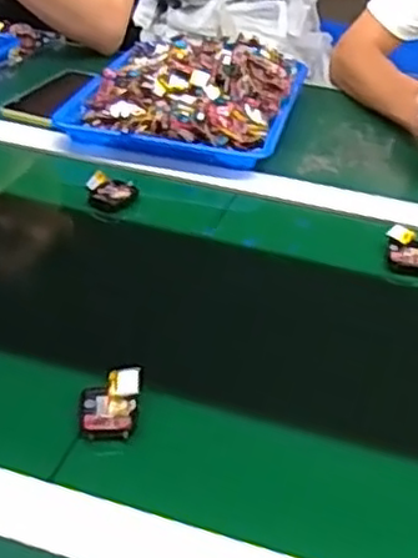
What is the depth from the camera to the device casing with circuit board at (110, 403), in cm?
52.8
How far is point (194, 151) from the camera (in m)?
0.901
